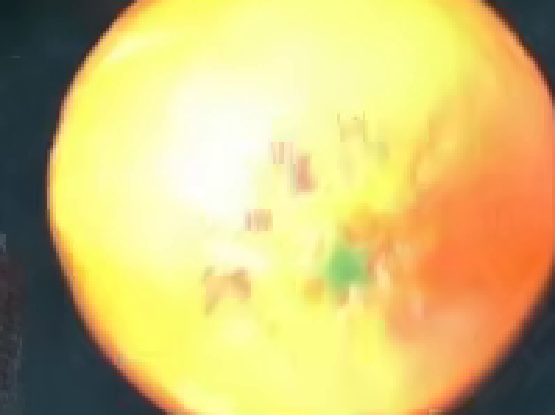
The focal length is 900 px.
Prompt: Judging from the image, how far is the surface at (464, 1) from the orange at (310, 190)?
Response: 3.3 cm.

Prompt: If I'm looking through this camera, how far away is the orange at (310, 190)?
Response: 9.8 cm.

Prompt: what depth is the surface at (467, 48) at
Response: 10.8 cm.

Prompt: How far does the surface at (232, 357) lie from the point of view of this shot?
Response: 10.5 cm.

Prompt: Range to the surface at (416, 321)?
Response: 10.6 cm.

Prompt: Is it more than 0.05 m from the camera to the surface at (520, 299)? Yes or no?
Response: Yes.

